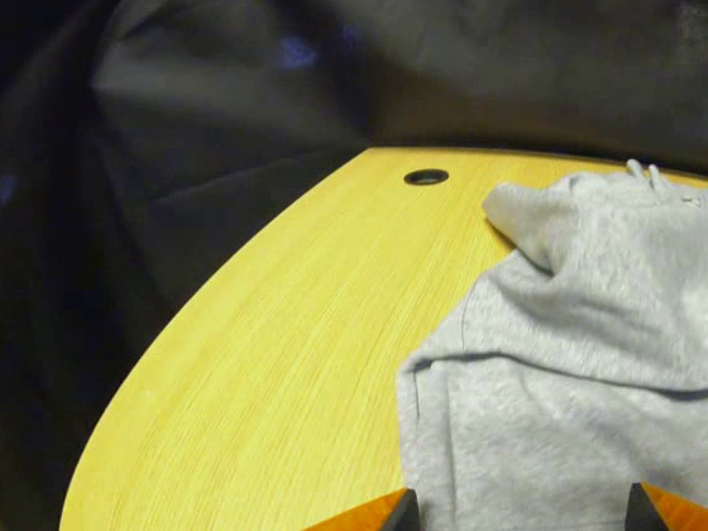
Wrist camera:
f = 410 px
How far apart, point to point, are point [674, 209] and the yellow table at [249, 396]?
Approx. 31.0 centimetres.

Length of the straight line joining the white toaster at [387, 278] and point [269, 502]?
I can't see the white toaster here.

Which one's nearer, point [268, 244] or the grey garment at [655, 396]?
The grey garment at [655, 396].

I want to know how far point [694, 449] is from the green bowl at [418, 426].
No green bowl in view, so I can't say.

